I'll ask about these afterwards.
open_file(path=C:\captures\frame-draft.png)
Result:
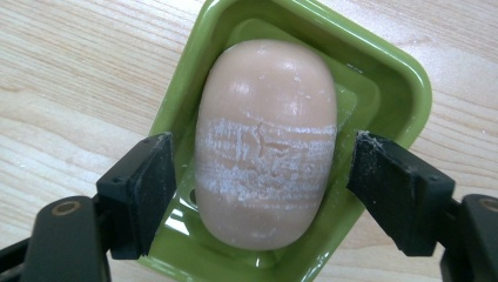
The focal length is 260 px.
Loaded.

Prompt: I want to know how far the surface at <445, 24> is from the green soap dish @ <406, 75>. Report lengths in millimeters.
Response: 58

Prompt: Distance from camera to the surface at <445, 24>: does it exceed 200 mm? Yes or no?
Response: No.

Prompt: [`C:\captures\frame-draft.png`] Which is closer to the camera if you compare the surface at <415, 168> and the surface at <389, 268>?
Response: surface at <415, 168>

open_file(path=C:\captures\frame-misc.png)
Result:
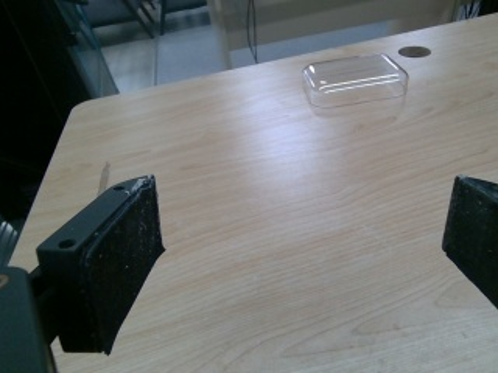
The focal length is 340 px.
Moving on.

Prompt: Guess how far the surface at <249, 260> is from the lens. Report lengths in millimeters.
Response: 260

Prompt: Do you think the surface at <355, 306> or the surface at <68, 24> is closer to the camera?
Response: surface at <355, 306>

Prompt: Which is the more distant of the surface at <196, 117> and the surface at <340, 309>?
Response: surface at <196, 117>

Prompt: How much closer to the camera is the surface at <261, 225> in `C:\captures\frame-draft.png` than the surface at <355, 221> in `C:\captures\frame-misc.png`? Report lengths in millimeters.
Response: 185

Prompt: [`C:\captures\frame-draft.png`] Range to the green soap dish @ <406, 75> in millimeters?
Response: 88

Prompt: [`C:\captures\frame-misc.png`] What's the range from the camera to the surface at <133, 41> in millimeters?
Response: 3068

